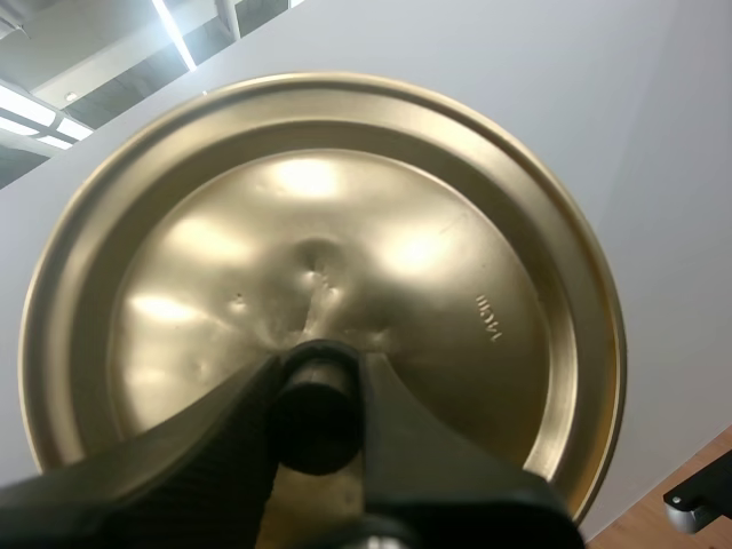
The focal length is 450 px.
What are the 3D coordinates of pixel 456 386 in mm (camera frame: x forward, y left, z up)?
(160, -30, -40)

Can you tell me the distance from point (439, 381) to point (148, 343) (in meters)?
0.11

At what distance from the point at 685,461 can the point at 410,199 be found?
0.72 m

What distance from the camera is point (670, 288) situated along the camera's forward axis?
0.60 metres

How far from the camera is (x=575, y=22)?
0.52 meters

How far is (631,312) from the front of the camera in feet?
1.93

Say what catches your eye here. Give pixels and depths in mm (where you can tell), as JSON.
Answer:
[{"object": "lid", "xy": [344, 253], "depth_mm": 160}, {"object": "black knob", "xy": [315, 424]}]

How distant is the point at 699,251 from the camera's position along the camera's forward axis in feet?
1.97

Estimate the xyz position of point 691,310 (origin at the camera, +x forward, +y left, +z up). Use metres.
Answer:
(0.609, -0.439, -0.051)

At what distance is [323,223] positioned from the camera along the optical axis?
16.0 cm

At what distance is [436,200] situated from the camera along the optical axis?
0.16m

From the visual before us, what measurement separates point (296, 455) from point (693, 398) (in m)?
0.72

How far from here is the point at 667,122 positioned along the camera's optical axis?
0.56m

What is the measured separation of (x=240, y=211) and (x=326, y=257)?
35 millimetres

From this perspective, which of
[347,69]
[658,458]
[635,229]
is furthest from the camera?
[658,458]

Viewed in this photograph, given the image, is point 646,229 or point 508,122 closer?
point 508,122

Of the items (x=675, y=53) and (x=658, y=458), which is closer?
(x=675, y=53)

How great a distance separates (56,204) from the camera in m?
0.42
